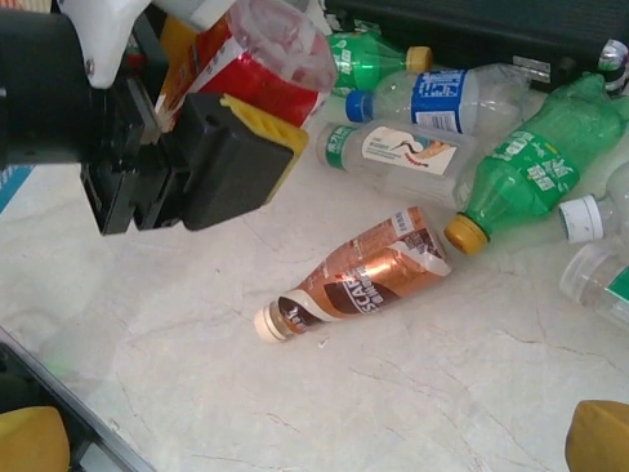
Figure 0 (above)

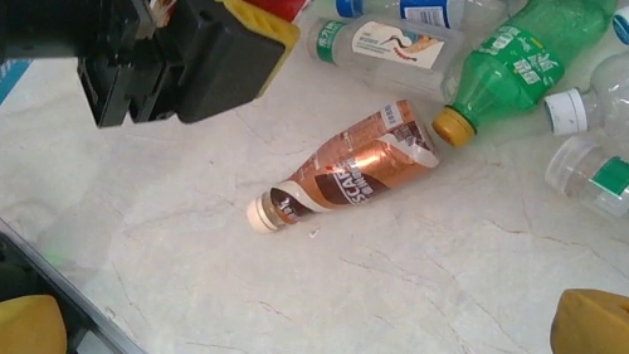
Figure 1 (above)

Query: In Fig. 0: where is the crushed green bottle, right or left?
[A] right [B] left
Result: [A]
